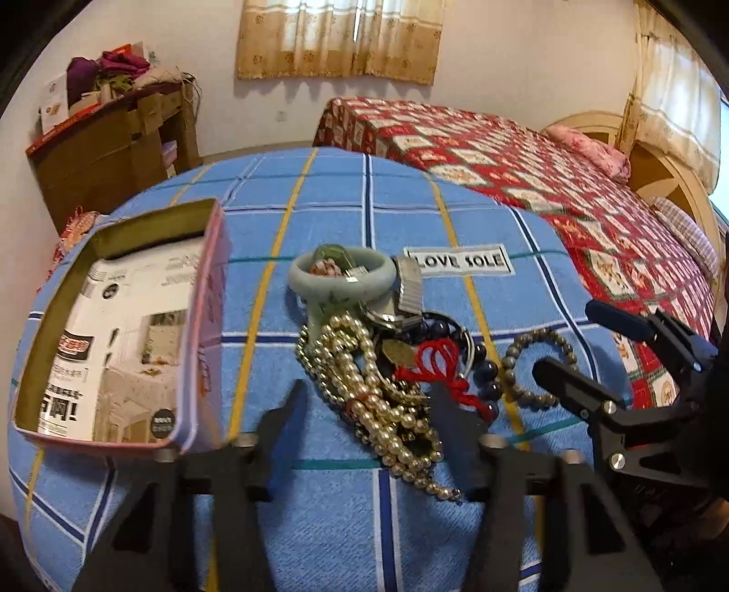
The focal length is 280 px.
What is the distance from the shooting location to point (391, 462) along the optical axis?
12.0cm

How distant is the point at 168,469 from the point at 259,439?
3.2 centimetres

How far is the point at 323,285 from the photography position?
0.158 metres

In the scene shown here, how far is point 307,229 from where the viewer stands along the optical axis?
0.793 feet

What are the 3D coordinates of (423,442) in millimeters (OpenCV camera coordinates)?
(27, 64, 128)

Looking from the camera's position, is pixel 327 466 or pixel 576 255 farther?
pixel 576 255

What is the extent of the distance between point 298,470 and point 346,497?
0.026 metres

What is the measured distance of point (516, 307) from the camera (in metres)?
0.196

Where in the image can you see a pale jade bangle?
(342, 276)

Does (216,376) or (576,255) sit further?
(576,255)

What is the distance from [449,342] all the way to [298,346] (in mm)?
86

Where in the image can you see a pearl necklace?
(365, 392)

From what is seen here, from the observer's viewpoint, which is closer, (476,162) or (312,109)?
(476,162)

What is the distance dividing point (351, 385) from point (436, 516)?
79 millimetres

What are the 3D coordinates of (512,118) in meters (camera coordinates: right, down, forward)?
(1.400, -1.896, 1.957)

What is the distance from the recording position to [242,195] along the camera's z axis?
27.1 centimetres

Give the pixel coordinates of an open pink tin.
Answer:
(123, 328)

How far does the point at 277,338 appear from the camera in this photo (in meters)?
0.168

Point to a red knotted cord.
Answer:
[433,364]

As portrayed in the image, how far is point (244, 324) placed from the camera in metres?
0.172

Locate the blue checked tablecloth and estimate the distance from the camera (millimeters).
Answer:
(328, 205), 267 millimeters

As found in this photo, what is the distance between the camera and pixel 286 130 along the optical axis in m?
1.763
